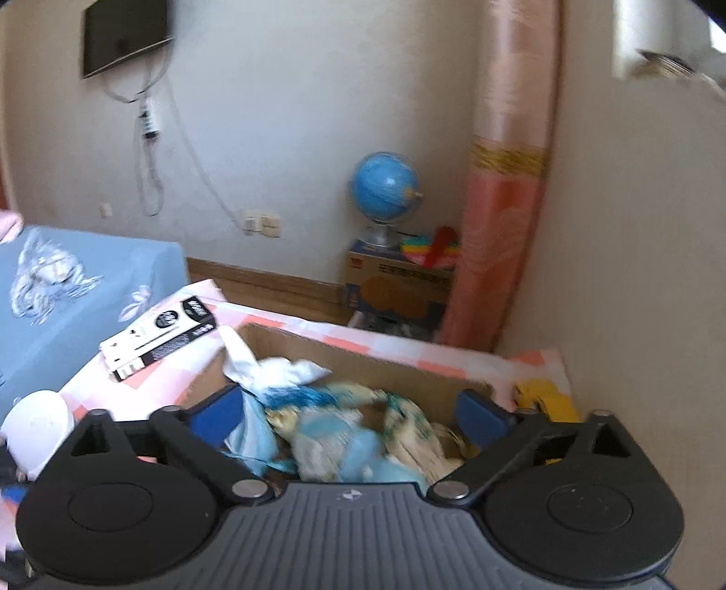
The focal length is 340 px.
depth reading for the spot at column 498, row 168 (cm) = 61
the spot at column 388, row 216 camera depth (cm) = 99
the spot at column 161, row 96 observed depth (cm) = 111
